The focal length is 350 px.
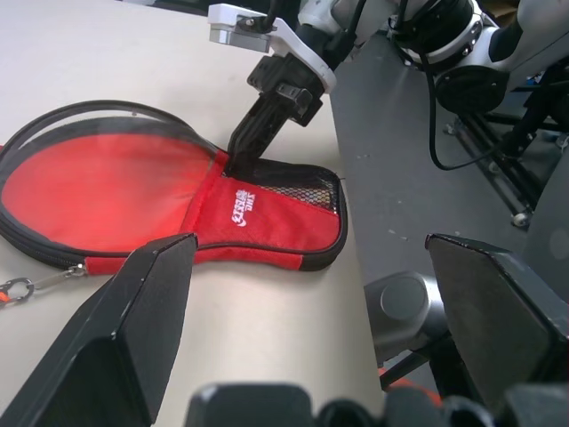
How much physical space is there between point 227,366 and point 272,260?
0.255 ft

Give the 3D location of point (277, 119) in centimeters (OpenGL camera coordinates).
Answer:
(-0.4, 8.4, -29.8)

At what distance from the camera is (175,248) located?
86mm

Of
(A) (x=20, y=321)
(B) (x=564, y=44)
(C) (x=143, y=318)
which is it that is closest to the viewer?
(C) (x=143, y=318)

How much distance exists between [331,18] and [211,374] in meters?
0.274

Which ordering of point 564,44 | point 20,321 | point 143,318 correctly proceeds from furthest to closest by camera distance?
point 564,44
point 20,321
point 143,318

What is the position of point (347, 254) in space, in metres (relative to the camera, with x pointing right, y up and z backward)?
(0.052, -0.029, -0.286)

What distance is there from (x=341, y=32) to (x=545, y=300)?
273mm

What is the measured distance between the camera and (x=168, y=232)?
9.91 inches

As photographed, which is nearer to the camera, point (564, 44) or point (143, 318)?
point (143, 318)

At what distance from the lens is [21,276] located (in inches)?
8.83

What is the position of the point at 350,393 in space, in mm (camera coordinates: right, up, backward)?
(40, -104, -208)

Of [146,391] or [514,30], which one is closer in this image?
[146,391]

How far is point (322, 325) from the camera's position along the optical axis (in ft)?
0.778

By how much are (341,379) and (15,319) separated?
0.196m

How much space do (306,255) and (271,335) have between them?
0.200 feet

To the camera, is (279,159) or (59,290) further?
(279,159)

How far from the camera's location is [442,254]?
0.315ft

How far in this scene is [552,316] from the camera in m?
0.060

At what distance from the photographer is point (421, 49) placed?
31.0cm

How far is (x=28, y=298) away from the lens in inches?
8.46

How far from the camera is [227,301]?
0.237m

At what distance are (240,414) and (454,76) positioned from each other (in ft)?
1.179
